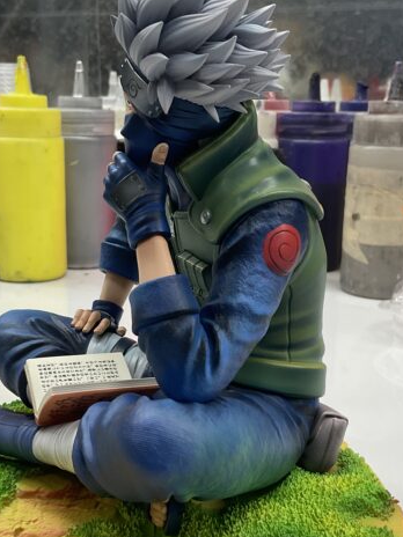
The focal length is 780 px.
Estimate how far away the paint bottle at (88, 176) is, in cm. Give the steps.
Edges: (79, 59), (92, 268)
True span ≈ 21.4 cm
Span in pixels = √((92 - 79)² + (268 - 59)²) = 209 px
Distance from the camera = focal length · true span / span in pixels = 780 · 21.4 / 209 = 79.9 cm
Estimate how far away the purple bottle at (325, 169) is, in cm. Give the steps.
Edges: (328, 102), (328, 270)
True span ≈ 17.1 cm
Span in pixels = 270 - 102 = 168 px
Distance from the camera = focal length · true span / span in pixels = 780 · 17.1 / 168 = 79.4 cm
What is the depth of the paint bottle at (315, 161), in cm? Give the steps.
Edges: (314, 74), (331, 271)
True span ≈ 20.1 cm
Span in pixels = √((331 - 314)² + (271 - 74)²) = 198 px
Distance from the camera = focal length · true span / span in pixels = 780 · 20.1 / 198 = 79.2 cm
